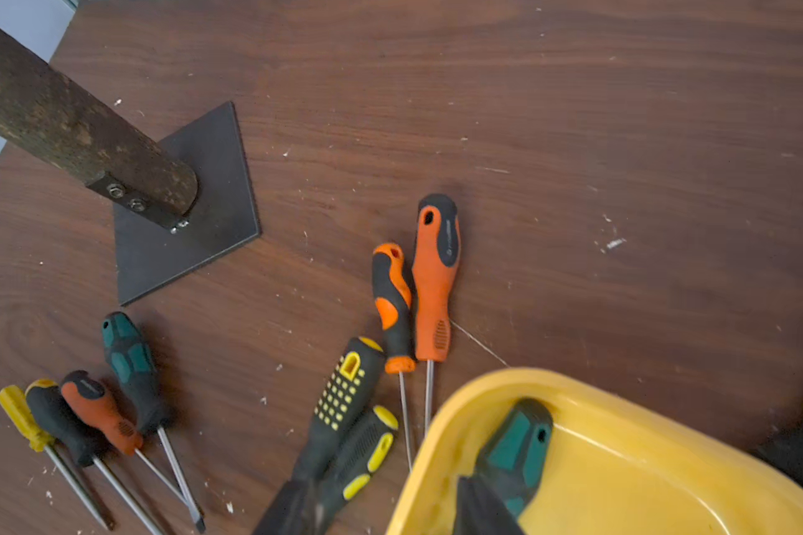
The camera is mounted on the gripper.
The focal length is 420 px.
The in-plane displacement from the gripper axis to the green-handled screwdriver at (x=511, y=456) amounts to 2.6 inches right and 3.4 inches down.
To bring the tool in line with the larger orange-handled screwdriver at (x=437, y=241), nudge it right.
